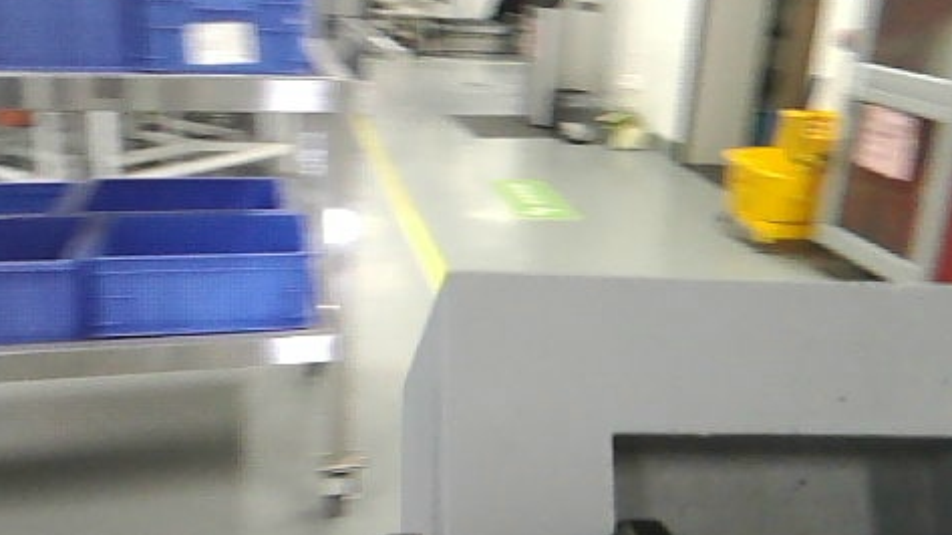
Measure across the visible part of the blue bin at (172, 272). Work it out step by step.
True size: about 41.2 cm
Endpoints: (90, 276), (311, 267)
Apparent size = sqrt((311 - 90)^2 + (276 - 267)^2) = 221 px
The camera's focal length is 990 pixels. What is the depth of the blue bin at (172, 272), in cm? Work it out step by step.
Distance = focal length * true size / apparent size = 990 * 41.2 / 221 = 184.6 cm
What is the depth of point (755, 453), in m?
0.134
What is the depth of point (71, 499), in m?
2.107
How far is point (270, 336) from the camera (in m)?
1.970
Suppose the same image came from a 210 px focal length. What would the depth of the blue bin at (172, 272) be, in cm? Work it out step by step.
Distance = focal length * true size / apparent size = 210 * 41.2 / 221 = 39.1 cm
